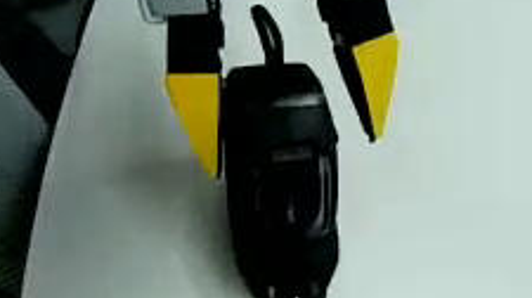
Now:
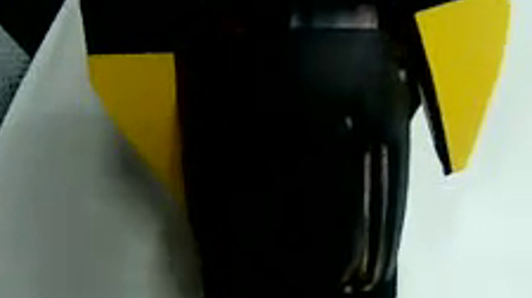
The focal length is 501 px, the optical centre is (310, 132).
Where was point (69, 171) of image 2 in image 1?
[113, 198]
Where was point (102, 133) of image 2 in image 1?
[132, 173]
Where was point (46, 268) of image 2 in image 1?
[111, 259]
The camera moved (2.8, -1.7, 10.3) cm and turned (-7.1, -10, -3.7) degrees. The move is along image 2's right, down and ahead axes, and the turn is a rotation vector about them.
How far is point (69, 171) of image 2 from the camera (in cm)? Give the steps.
Same point in image 1: (113, 198)
Lens distortion: too large to triangulate
Depth ≈ 17.3 cm
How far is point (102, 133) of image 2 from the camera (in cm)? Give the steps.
Same point in image 1: (132, 173)
Lens distortion: too large to triangulate
Depth ≈ 18.5 cm
